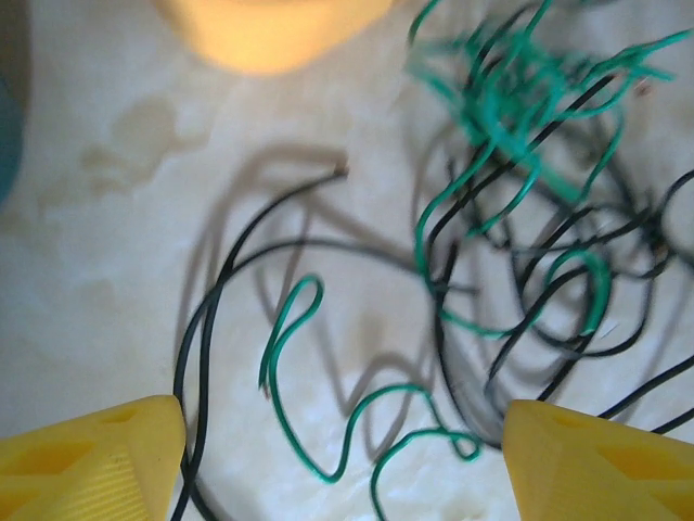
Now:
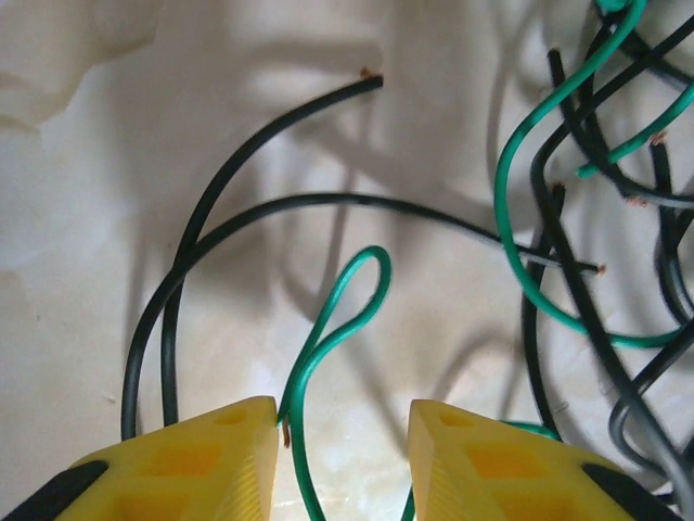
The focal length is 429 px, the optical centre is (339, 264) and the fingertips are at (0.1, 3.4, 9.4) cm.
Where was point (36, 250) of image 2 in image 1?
[123, 266]
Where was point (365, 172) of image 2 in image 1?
[337, 228]
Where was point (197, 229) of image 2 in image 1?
[232, 260]
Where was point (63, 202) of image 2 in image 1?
[143, 237]
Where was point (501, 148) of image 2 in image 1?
[419, 217]
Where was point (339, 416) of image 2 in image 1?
[313, 386]
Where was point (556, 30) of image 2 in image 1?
[453, 147]
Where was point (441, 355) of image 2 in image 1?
[380, 346]
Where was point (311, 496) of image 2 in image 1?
[291, 438]
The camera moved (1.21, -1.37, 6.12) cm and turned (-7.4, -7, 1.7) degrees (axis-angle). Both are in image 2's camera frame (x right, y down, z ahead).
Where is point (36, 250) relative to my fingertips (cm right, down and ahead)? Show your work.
Same point in image 1: (123, 266)
Lens distortion: small
With the camera's turn undone = (123, 266) rotated by (7.4, 7, -1.7) degrees = (183, 217)
Disparity in x = 183 - 36 = 147 px
Pixels from centre = 183 - 339 = -156 px
Depth = (focal length * move right - pixels from centre * move ahead) / disparity = (429 * 1.21 - (-156) * 6.12) / 147 = (519.09 - (-954.72)) / 147 = 1473.81 / 147 = 10.0 cm
Right of the camera = (x - centre x) * depth / focal length = (36 - 339) * 10.0 / 429 = -7.1 cm
Down from the camera = (y - centre y) * depth / focal length = (250 - 264) * 10.0 / 429 = -0.3 cm
From the fingertips = (right, down, depth) - fingertips = (-7.1, -0.3, 10.0) - (0.1, 3.4, 9.4) = (-7.2, -3.7, 0.6) cm
Between the fingers? no
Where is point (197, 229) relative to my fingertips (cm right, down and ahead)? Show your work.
Same point in image 1: (232, 260)
Lens distortion: small
With the camera's turn undone = (232, 260) rotated by (7.4, 7, -1.7) degrees = (285, 207)
Disparity in x = 285 - 197 = 88 px
Pixels from centre = 285 - 339 = -54 px
Depth = (focal length * move right - pixels from centre * move ahead) / disparity = (429 * 1.21 - (-54) * 6.12) / 88 = (519.09 - (-330.48)) / 88 = 849.57 / 88 = 9.7 cm
Right of the camera = (x - centre x) * depth / focal length = (197 - 339) * 9.7 / 429 = -3.2 cm
Down from the camera = (y - centre y) * depth / focal length = (229 - 264) * 9.7 / 429 = -0.8 cm
From the fingertips = (right, down, depth) - fingertips = (-3.2, -0.8, 9.7) - (0.1, 3.4, 9.4) = (-3.3, -4.2, 0.3) cm
Between the fingers? no
